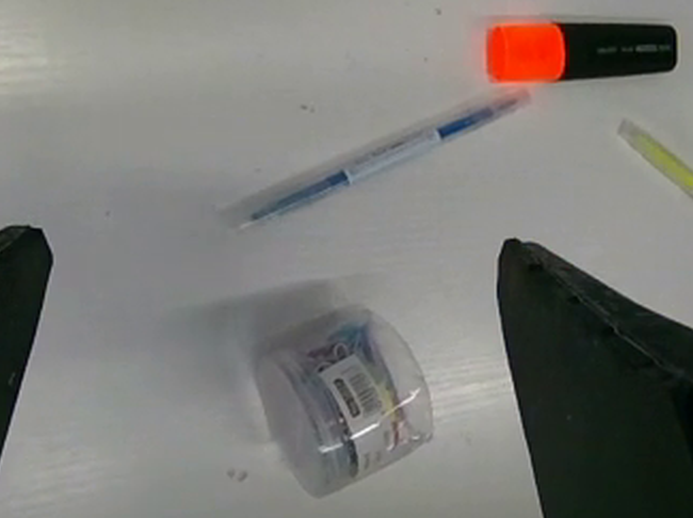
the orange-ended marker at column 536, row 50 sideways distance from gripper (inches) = right 4
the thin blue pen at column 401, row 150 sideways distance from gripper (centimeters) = right 5
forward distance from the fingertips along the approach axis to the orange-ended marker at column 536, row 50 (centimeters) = 20
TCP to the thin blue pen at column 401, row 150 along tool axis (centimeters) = 16
